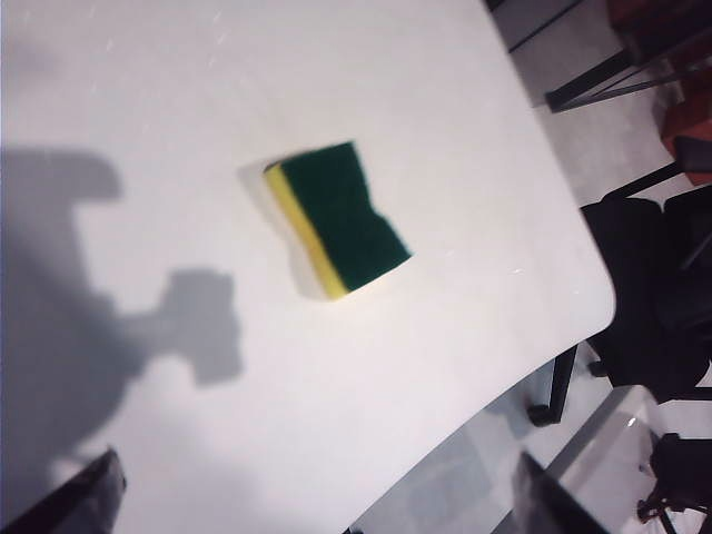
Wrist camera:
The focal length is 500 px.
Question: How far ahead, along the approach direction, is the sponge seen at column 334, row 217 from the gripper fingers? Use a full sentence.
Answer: Looking down the gripper's axis, the fingertips are behind the sponge seen at column 334, row 217 by 27.0cm.

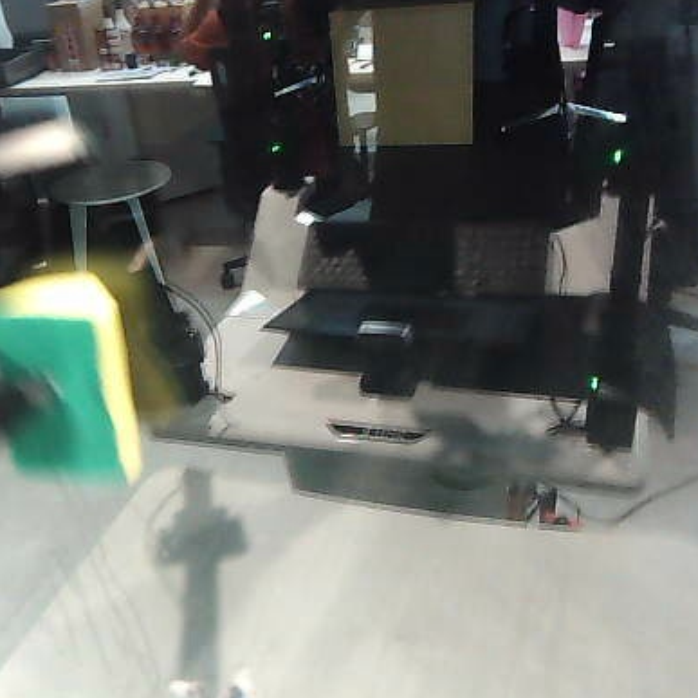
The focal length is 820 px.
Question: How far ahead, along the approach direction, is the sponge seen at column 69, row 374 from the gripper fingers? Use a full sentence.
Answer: Looking down the gripper's axis, the fingertips are behind the sponge seen at column 69, row 374 by 31.6cm.

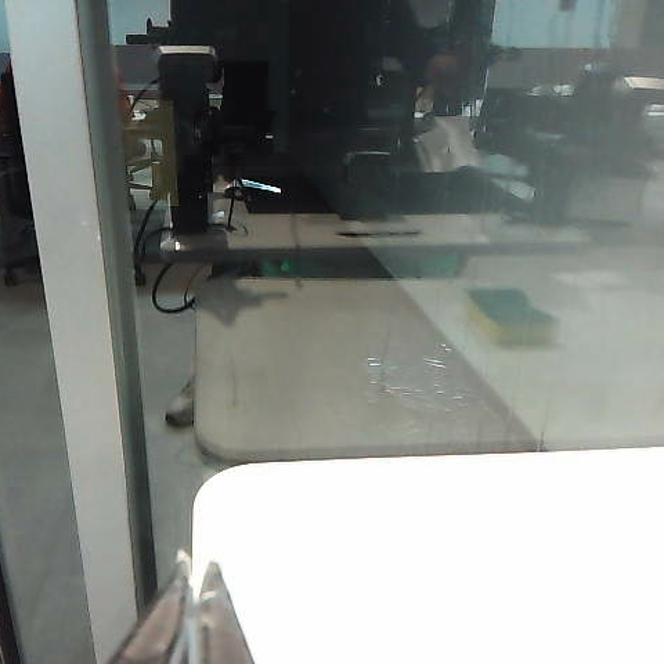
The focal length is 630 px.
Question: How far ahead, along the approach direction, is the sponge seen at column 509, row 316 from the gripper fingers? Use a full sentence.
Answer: Looking down the gripper's axis, the fingertips are behind the sponge seen at column 509, row 316 by 34.9cm.

